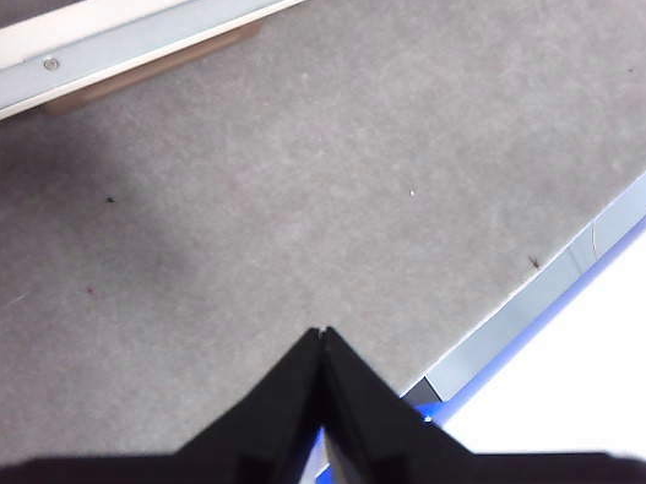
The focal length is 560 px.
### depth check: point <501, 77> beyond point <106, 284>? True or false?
True.

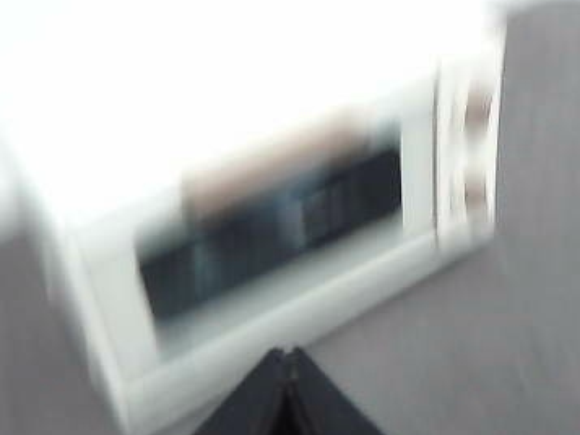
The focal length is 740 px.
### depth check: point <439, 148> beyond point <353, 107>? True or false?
True.

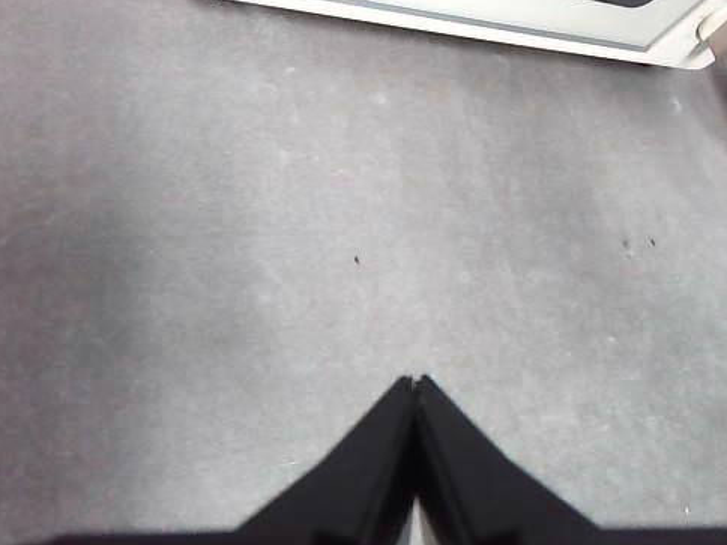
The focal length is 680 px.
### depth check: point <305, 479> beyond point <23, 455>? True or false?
False.

